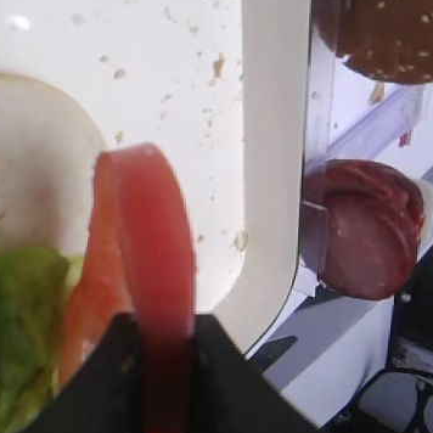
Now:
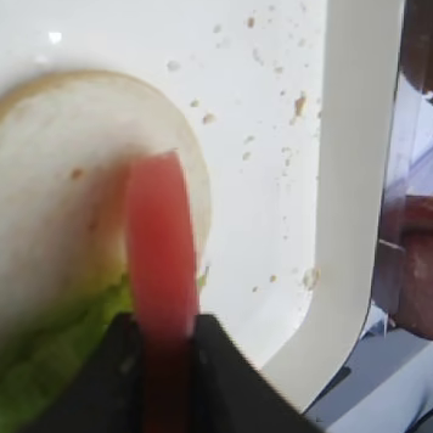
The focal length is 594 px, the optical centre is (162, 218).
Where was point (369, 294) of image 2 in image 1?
[296, 256]
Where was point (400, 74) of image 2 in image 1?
[315, 37]
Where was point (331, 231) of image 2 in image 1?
[258, 193]
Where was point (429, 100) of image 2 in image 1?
[345, 63]
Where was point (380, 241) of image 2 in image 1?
[303, 202]
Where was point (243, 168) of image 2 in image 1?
[162, 126]
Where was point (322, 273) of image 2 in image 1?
[252, 235]
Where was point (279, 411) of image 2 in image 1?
on the gripper
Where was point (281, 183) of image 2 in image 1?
[204, 143]
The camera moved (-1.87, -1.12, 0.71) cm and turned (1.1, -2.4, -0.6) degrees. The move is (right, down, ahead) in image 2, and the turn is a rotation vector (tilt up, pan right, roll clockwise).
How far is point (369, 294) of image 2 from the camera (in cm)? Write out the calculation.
Same point in image 1: (296, 256)
Lens distortion: small
Corrected for the turn = (296, 256) rotated by (-1.1, 2.4, 0.6) degrees = (322, 269)
Disparity in x = 322 - 369 = -47 px
Pixels from centre = 322 - 162 = 160 px
Depth = (focal length * move right - pixels from centre * move ahead) / disparity = (594 * (-1.87) - 160 * 0.71) / (-47) = (-1110.78 - 113.6) / (-47) = -1224.38 / (-47) = 26.1 cm
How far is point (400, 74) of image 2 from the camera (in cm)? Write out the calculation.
Same point in image 1: (315, 37)
Lens distortion: small
Corrected for the turn = (315, 37) rotated by (-1.1, 2.4, 0.6) degrees = (343, 49)
Disparity in x = 343 - 400 = -57 px
Pixels from centre = 343 - 162 = 181 px
Depth = (focal length * move right - pixels from centre * move ahead) / disparity = (594 * (-1.87) - 181 * 0.71) / (-57) = (-1110.78 - 128.51) / (-57) = -1239.29 / (-57) = 21.7 cm
